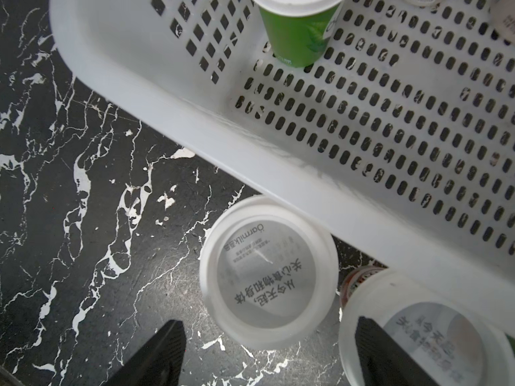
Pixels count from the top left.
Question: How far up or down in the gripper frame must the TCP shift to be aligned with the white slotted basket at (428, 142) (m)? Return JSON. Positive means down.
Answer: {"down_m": -0.050}

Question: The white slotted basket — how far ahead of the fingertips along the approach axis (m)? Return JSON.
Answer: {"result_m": 0.109}

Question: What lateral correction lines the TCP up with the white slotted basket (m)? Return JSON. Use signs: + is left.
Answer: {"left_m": -0.118}

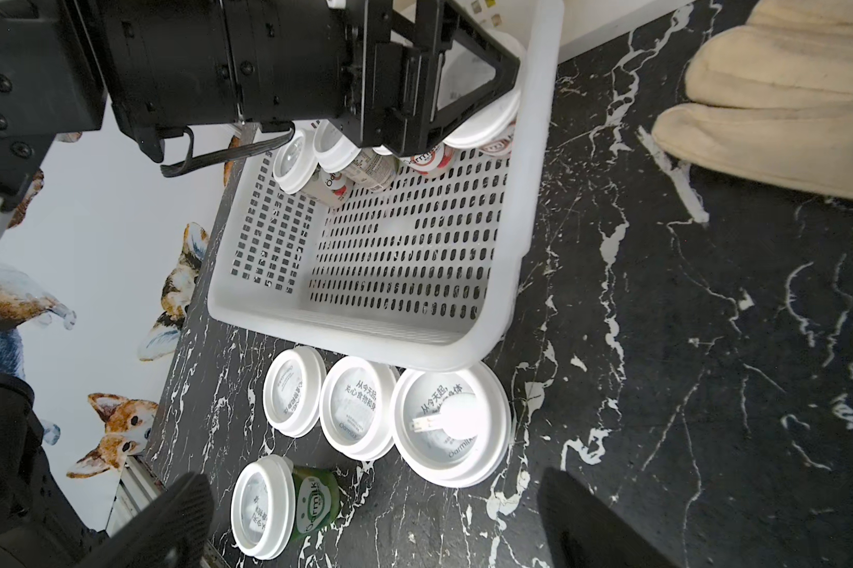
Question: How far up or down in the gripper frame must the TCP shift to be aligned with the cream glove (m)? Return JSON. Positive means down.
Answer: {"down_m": -0.098}

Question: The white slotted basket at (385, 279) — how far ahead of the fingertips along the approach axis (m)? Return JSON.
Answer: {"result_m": 0.266}

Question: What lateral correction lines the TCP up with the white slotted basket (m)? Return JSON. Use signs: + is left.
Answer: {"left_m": -0.008}

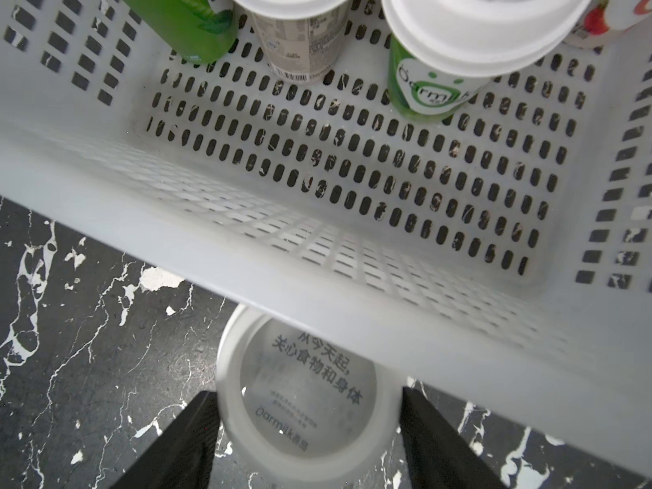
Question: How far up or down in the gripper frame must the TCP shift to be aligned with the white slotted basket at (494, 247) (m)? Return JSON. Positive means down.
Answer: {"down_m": -0.017}

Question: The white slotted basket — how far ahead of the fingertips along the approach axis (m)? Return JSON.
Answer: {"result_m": 0.081}

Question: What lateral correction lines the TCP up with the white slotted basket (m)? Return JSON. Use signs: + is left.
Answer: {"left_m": -0.107}

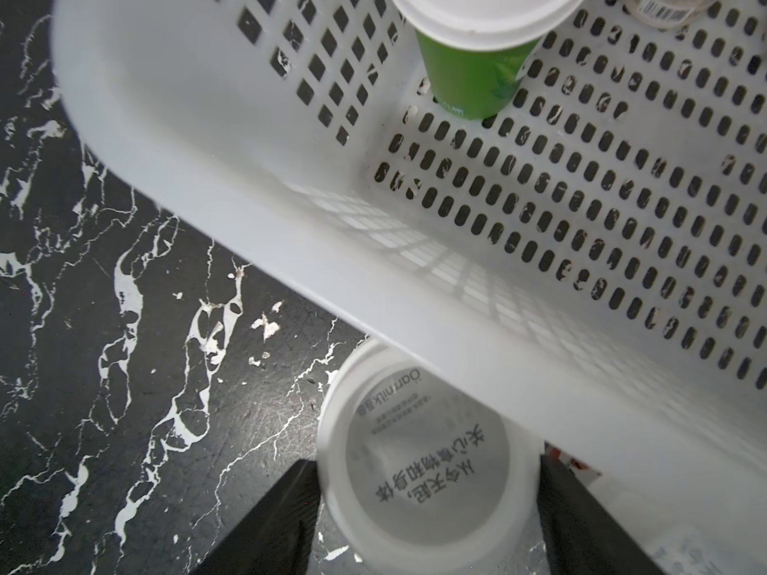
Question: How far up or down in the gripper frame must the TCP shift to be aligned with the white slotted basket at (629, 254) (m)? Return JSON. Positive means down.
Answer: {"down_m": -0.032}

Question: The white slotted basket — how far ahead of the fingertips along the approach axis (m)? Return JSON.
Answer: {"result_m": 0.089}

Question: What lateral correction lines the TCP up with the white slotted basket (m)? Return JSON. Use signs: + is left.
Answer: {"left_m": -0.099}

